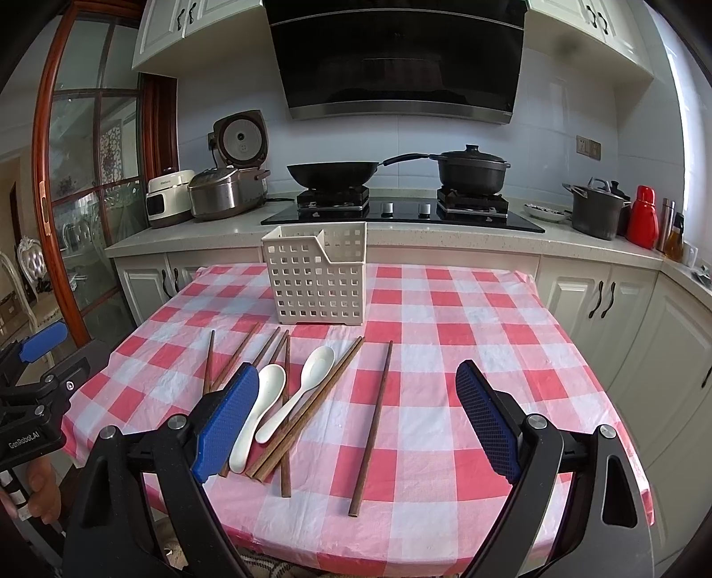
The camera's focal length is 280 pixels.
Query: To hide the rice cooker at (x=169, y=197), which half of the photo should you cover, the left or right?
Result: Left
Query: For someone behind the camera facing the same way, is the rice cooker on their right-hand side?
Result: No
